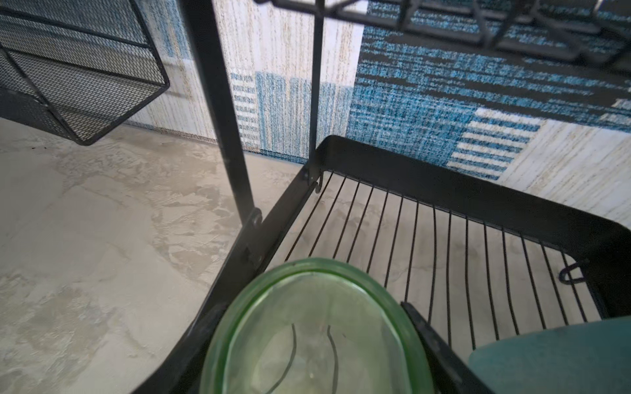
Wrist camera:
what's the real distance the point at [389, 54] to the point at [217, 119]
(in cm) Round it. Number only.

23

Next: depth of the point at [268, 24] minus depth of the point at [67, 325]. (in cm) Round it. Number only.

7

For the log: distance between the point at [430, 103] and the point at [554, 134], in cm? Round it. Number only.

14

What's the distance from my viewpoint to the point at [162, 273], in cm? Round it. Number only.

22

Is it the point at [554, 134] or the point at [217, 119] that's closer to the camera?

point at [217, 119]

I'd like the distance from the camera to the point at [430, 103]. (in cm) Round it. Number only.

26

How far is the point at [389, 54] from where the picture was taken, in cm? Round it. Number only.

24

